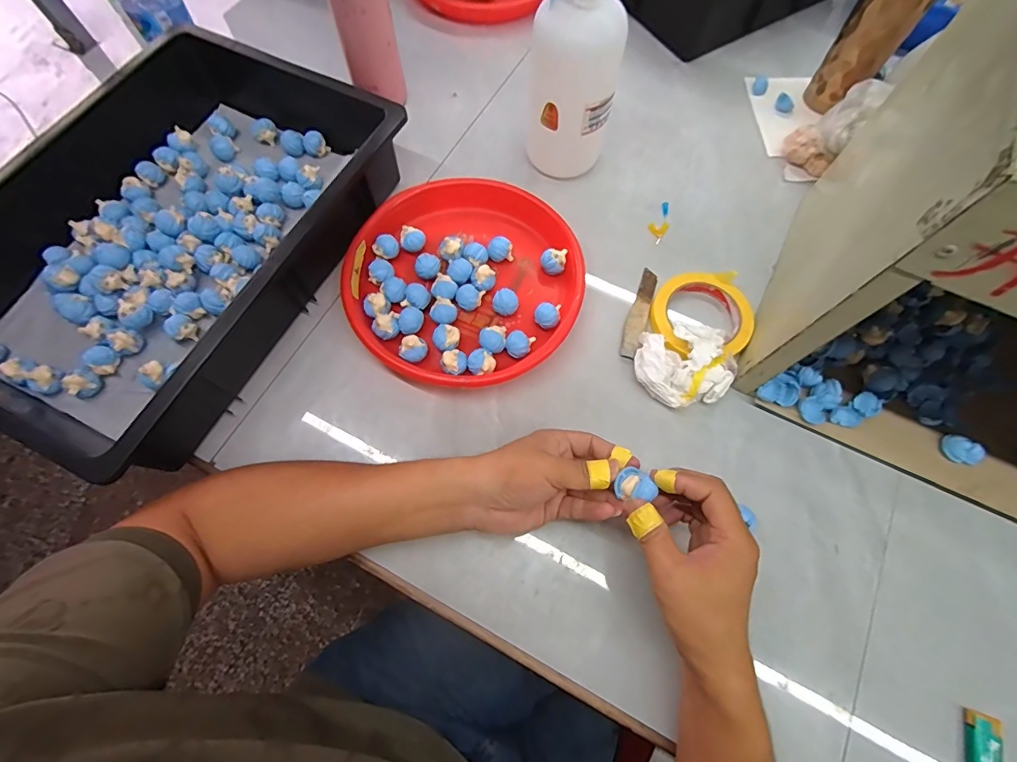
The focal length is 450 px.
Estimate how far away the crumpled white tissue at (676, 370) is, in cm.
46.1
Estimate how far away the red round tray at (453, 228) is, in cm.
49.4
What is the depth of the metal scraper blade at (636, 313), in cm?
50.3
